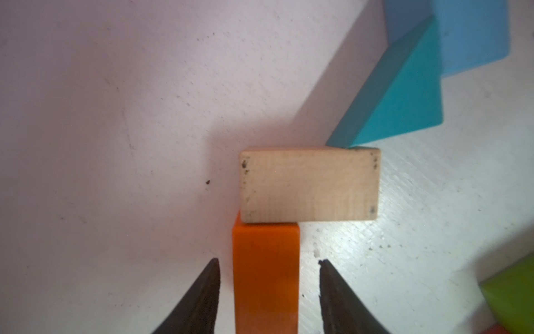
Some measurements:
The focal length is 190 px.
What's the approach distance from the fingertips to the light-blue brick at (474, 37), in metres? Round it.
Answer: 0.02
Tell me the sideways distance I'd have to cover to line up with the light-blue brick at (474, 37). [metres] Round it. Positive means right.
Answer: 0.08
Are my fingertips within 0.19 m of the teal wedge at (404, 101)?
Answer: Yes
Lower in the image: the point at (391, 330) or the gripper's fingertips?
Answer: The point at (391, 330)
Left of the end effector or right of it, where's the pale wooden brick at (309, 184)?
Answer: right
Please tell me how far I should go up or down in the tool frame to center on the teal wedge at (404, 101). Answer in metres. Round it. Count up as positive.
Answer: 0.08
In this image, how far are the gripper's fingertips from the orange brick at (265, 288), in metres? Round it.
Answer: 0.01
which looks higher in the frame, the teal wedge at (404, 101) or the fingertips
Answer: The teal wedge at (404, 101)
